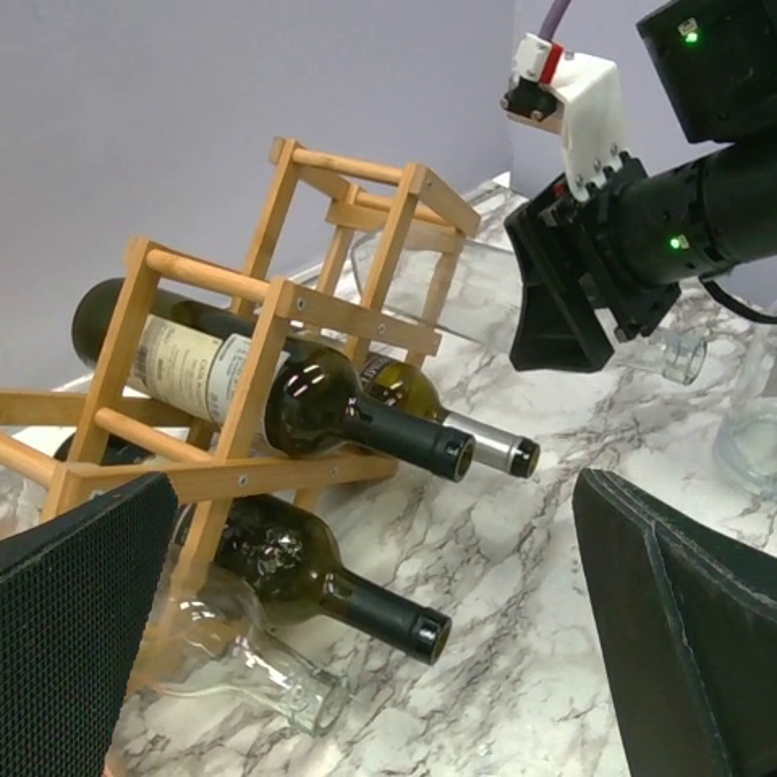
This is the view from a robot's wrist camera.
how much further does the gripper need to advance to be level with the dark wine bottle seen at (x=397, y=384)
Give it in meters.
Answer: 0.258 meters forward.
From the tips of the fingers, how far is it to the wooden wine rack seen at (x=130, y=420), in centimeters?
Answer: That's about 31.6 centimeters.
